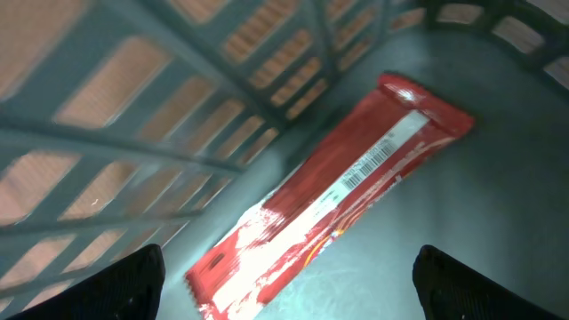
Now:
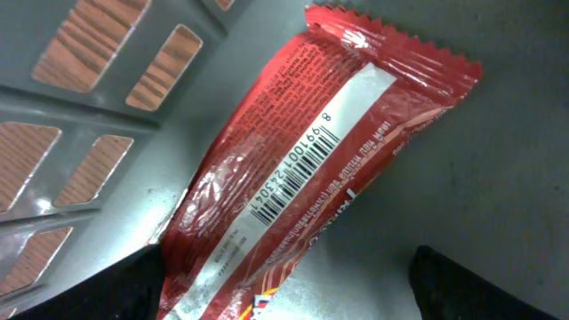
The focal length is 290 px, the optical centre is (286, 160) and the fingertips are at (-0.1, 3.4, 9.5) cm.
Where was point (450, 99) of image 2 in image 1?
[456, 133]
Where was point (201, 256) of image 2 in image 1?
[309, 200]
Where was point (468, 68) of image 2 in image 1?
[467, 119]
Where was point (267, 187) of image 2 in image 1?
[352, 169]
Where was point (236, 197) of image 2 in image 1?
[334, 174]
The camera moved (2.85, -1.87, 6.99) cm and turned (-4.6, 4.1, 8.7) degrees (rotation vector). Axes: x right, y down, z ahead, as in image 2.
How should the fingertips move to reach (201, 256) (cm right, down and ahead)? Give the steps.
Match in image 1: (309, 200)
Lens distortion: small
Corrected for the turn = (309, 200) rotated by (4.6, -4.1, -8.7) degrees = (292, 174)
Parallax in x = 292 - 201 = 91 px
Pixels from centre = 292 - 286 = 6 px
Depth = (focal length * move right - pixels from centre * move ahead) / parallax = (290 * 2.85 - 6 * 6.99) / 91 = (826.5 - 41.94) / 91 = 784.56 / 91 = 8.6 cm
Right of the camera = (x - centre x) * depth / focal length = (201 - 286) * 8.6 / 290 = -2.5 cm
Down from the camera = (y - centre y) * depth / focal length = (256 - 160) * 8.6 / 290 = 2.8 cm
From the fingertips = (right, down, depth) - fingertips = (-2.5, 2.8, 8.6) - (-0.1, 3.4, 9.5) = (-2.4, -0.6, -0.9) cm
Between the fingers? maybe
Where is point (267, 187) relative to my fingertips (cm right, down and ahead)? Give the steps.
Match in image 1: (352, 169)
Lens distortion: small
Corrected for the turn = (352, 169) rotated by (4.6, -4.1, -8.7) degrees = (330, 137)
Parallax in x = 330 - 267 = 63 px
Pixels from centre = 330 - 286 = 44 px
Depth = (focal length * move right - pixels from centre * move ahead) / parallax = (290 * 2.85 - 44 * 6.99) / 63 = (826.5 - 307.56) / 63 = 518.94 / 63 = 8.2 cm
Right of the camera = (x - centre x) * depth / focal length = (267 - 286) * 8.2 / 290 = -0.5 cm
Down from the camera = (y - centre y) * depth / focal length = (187 - 160) * 8.2 / 290 = 0.8 cm
From the fingertips = (right, down, depth) - fingertips = (-0.5, 0.8, 8.2) - (-0.1, 3.4, 9.5) = (-0.4, -2.6, -1.3) cm
Between the fingers? no
